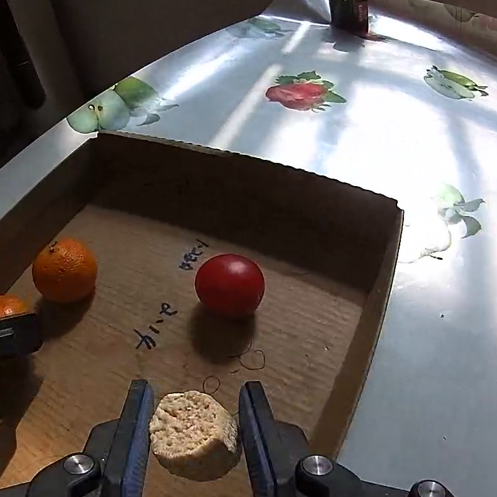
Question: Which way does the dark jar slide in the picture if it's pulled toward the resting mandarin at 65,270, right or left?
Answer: left

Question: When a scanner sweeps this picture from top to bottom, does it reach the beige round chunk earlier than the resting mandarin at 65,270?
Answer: no

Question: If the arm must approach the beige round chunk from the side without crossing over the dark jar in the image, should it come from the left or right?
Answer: left

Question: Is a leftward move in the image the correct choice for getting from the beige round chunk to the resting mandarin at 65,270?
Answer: yes

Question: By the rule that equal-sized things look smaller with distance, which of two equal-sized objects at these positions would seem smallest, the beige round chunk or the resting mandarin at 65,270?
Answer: the resting mandarin

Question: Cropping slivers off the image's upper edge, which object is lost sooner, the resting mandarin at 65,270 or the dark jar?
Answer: the dark jar

